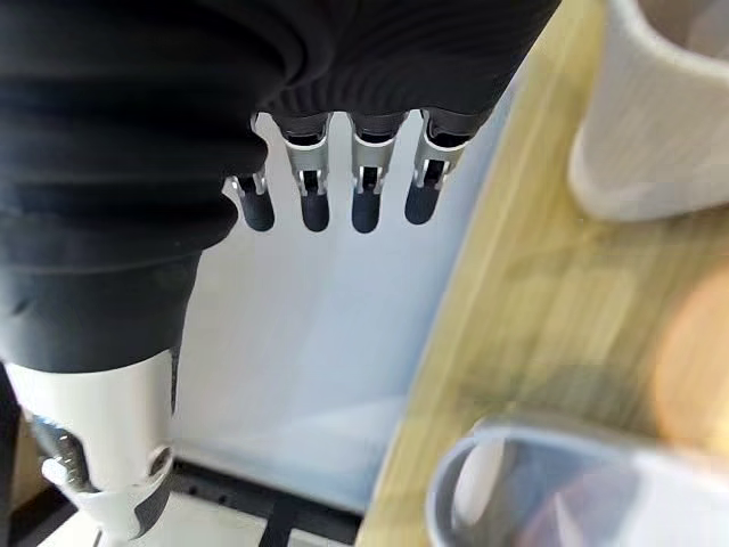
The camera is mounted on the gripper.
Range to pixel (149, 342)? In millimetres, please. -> 73
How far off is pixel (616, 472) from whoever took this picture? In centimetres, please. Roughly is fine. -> 21
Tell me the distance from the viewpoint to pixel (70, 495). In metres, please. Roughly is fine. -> 0.08
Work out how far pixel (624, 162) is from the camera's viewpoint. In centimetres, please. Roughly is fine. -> 19
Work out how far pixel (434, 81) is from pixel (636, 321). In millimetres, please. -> 241
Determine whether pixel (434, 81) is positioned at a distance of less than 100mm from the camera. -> Yes
